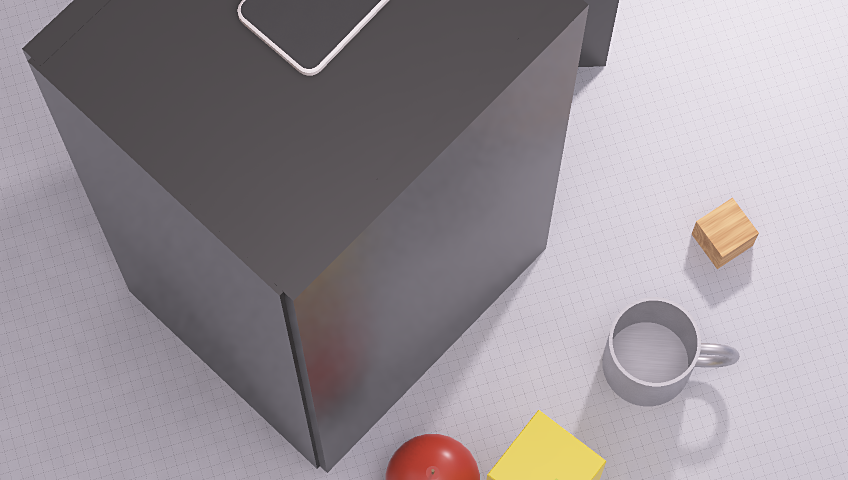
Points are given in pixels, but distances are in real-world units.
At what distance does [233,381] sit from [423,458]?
179 millimetres

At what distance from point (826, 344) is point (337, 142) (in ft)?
2.30

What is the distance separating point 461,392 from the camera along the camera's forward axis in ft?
6.83

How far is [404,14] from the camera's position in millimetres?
1572

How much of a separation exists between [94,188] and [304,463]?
393 mm

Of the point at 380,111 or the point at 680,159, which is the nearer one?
the point at 380,111

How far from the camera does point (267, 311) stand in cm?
160.3

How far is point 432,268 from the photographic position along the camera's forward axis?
178.8 cm

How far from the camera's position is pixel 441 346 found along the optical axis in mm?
2056

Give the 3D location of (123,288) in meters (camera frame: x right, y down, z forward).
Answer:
(-0.265, 0.043, 2.108)

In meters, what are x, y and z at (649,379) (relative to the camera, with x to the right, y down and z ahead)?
(0.196, 0.121, 2.080)

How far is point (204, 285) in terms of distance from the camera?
1.73 m

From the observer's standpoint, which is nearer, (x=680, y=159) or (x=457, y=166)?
(x=457, y=166)

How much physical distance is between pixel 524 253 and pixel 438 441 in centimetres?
18.0

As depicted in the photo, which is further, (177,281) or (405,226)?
(177,281)

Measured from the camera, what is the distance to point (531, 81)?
5.254 feet

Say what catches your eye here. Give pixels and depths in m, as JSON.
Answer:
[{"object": "cube", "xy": [724, 233], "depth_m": 2.082}]

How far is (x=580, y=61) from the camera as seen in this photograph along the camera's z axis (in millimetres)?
2151
